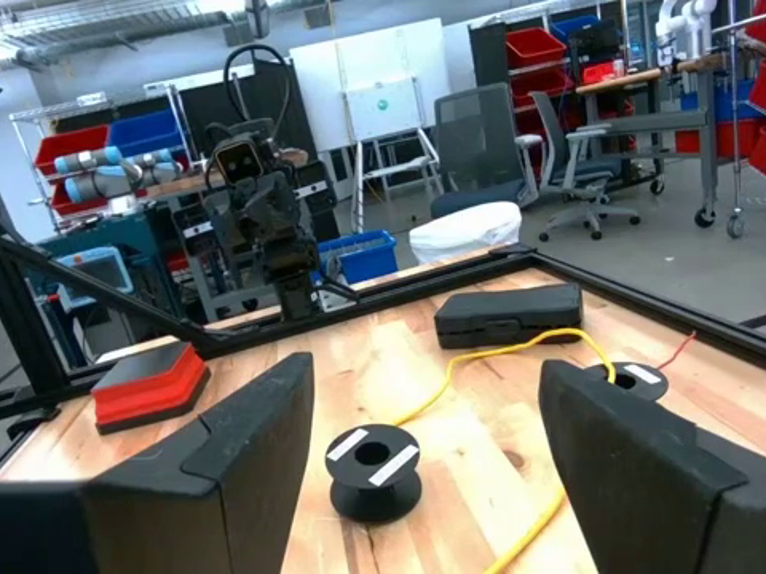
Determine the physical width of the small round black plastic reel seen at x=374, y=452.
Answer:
Measured across, the small round black plastic reel seen at x=374, y=452 comes to 5.7 centimetres.
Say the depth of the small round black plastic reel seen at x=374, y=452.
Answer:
The small round black plastic reel seen at x=374, y=452 is at a depth of 37.9 centimetres.
